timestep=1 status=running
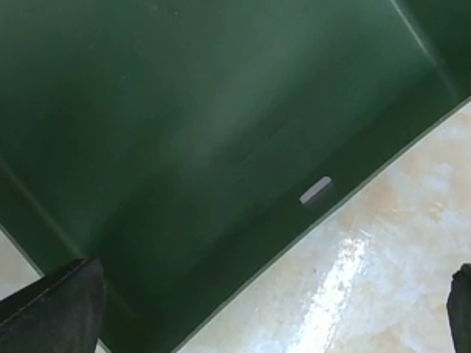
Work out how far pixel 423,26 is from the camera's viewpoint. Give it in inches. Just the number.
10.5

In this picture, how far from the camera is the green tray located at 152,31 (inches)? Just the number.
9.9

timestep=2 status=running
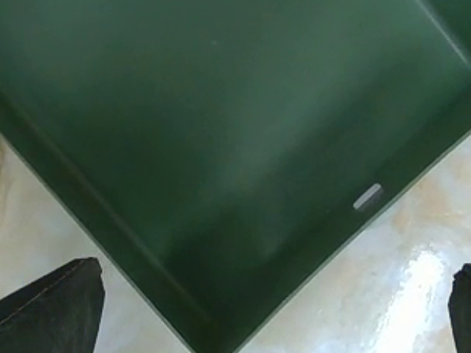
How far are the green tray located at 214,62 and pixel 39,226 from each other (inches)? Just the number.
4.3

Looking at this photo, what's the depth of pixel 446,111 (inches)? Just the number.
11.2

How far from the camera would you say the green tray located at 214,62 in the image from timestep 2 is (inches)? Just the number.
11.0

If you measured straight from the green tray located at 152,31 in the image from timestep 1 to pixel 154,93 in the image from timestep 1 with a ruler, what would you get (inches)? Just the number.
1.0

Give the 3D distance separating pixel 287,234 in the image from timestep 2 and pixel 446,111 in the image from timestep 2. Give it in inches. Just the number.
3.8

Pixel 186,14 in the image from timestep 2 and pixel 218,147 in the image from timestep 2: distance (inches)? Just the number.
2.4

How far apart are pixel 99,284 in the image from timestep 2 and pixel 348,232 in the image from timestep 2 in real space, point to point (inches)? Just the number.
4.2

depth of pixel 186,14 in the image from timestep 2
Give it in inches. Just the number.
11.0

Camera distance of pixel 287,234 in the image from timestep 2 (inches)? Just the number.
11.1

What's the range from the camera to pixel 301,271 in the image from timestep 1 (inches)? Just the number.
10.6

